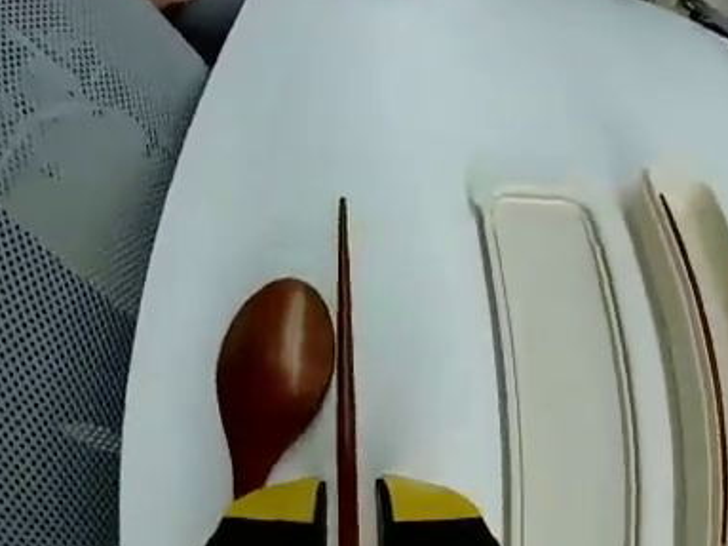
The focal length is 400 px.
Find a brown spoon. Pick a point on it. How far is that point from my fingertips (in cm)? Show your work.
Where the fingertips would meet: at (377, 465), depth ~ 12.8 cm
Brown spoon: at (278, 345), depth ~ 13.3 cm
Forward = object depth - fingertip depth = 13.3 - 12.8 = 0.5 cm
Right of the fingertips ~ -3.3 cm
Down from the fingertips ~ -4.1 cm
Distance = sqrt(forward**2 + right**2 + down**2) = sqrt(0.5**2 + (-3.3)**2 + (-4.1)**2) = 5.3 cm
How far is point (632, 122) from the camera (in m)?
0.19
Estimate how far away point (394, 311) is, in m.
0.15
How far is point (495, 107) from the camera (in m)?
0.19
